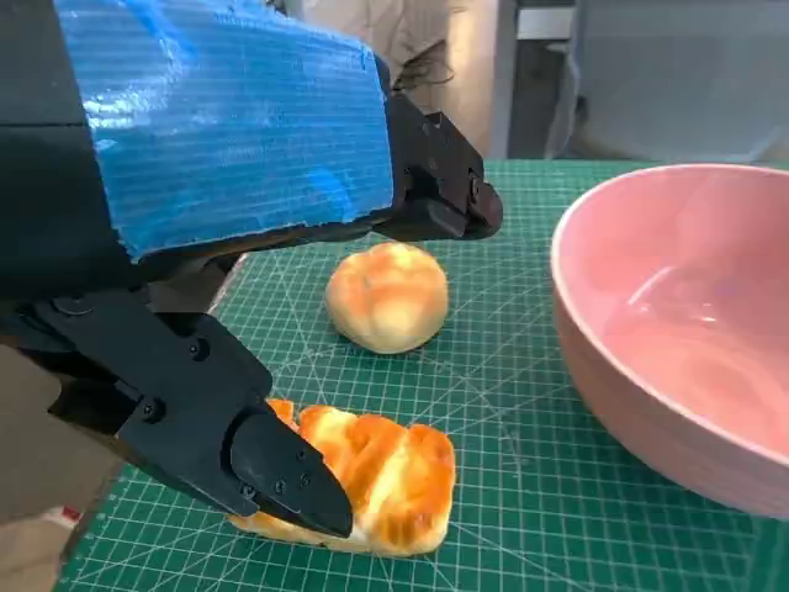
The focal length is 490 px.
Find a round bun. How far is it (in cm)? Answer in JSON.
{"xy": [385, 297], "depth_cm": 29.0}
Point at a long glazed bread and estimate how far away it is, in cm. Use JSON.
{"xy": [371, 474], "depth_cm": 20.8}
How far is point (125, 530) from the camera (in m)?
0.24
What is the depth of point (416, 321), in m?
0.29
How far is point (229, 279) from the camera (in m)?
0.38
